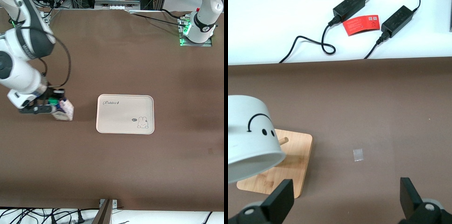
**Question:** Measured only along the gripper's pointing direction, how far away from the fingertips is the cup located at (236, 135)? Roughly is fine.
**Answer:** 4 cm.

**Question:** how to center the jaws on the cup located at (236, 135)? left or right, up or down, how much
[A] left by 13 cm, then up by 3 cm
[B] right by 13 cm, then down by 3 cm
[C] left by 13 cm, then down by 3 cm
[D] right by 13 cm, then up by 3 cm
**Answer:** [A]

